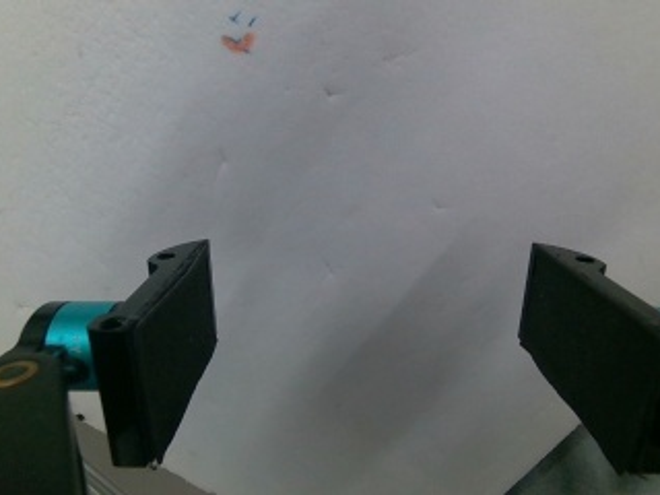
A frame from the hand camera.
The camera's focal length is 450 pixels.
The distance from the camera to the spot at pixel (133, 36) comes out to 13 cm.
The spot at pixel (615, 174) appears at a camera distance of 11 cm.
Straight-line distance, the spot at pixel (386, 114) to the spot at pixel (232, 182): 5 cm.
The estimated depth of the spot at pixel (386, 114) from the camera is 12 cm.
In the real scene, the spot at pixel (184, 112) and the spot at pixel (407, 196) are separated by 7 cm, point to point.
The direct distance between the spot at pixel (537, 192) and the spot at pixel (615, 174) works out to 2 cm.
